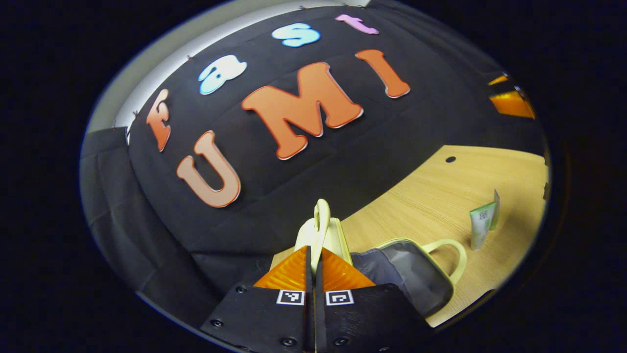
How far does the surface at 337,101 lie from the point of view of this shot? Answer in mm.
520
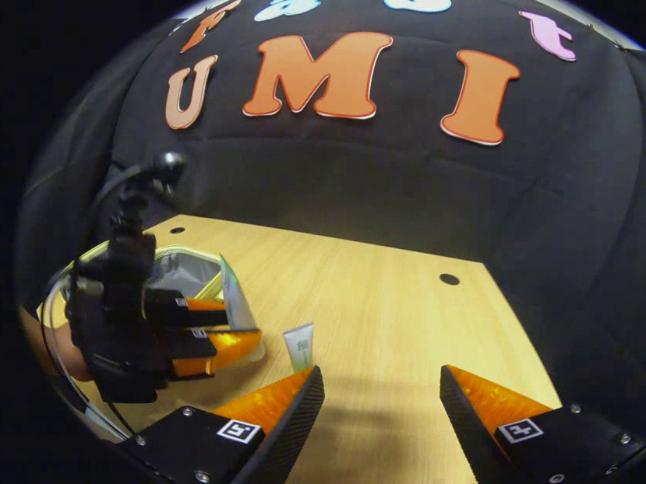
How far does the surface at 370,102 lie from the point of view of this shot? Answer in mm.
492
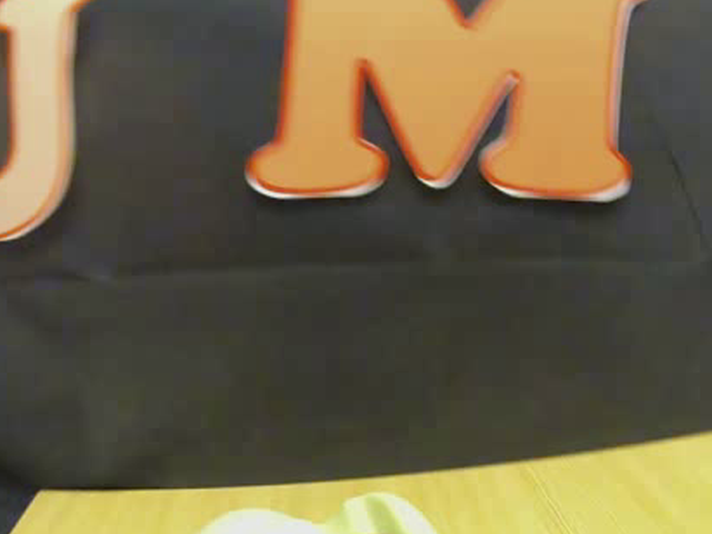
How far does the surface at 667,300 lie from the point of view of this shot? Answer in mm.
598
